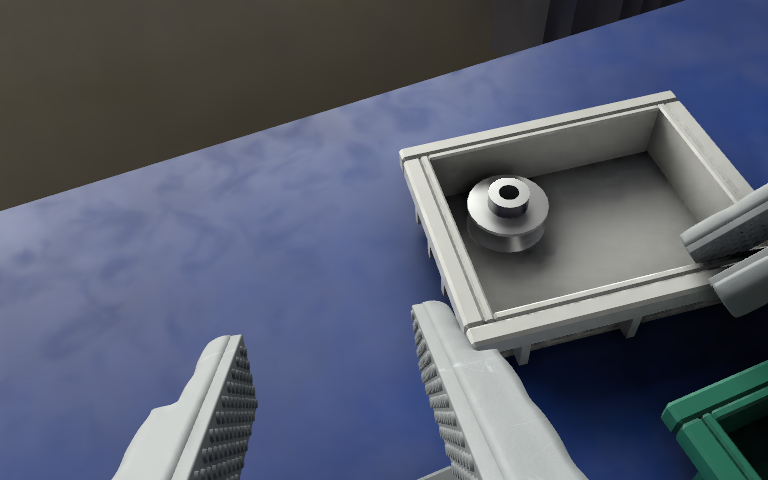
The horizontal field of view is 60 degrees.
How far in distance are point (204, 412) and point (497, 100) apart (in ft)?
1.015

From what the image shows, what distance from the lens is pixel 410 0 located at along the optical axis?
979 millimetres

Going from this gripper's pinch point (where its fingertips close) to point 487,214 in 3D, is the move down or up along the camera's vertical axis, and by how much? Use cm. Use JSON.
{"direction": "up", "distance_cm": 4.8}

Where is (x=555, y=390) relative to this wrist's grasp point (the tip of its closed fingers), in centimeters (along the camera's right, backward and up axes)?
(9.0, -8.3, -3.0)

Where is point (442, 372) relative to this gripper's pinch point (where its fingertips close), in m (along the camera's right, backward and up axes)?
(0.029, 0.053, 0.005)

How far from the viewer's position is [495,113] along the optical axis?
0.403m

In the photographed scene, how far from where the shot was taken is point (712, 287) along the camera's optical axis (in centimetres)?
26.6

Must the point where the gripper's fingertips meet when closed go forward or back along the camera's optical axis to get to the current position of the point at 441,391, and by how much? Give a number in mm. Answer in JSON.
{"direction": "back", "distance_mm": 51}

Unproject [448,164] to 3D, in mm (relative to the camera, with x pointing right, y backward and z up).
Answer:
(33, -338, 38)

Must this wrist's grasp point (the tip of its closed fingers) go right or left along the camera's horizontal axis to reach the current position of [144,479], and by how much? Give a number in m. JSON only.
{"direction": "left", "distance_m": 0.029}

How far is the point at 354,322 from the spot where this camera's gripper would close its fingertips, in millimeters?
112

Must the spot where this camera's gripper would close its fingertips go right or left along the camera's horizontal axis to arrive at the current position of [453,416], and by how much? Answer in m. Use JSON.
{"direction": "right", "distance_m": 0.029}

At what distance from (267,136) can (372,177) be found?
0.248ft

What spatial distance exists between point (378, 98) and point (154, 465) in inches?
12.70

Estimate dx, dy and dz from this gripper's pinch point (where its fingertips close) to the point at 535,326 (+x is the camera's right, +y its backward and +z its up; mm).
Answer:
(76, -63, 1)

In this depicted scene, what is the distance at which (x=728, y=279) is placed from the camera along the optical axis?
0.262 metres

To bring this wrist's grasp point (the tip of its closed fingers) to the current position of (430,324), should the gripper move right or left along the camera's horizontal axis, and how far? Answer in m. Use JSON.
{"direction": "right", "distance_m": 0.028}

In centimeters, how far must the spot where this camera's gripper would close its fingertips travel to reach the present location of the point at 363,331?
10.9

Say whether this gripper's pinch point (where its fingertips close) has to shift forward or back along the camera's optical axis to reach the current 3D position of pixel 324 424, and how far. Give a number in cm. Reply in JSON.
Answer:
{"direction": "forward", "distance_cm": 8.0}

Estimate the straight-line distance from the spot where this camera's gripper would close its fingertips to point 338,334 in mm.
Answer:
109
